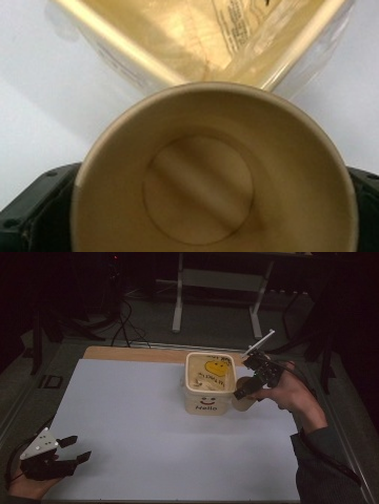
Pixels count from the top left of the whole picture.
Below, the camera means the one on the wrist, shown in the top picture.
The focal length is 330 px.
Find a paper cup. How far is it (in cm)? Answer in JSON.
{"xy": [214, 214], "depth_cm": 15.8}
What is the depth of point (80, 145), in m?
0.306
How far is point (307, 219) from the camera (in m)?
0.095
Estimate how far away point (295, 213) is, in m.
0.103
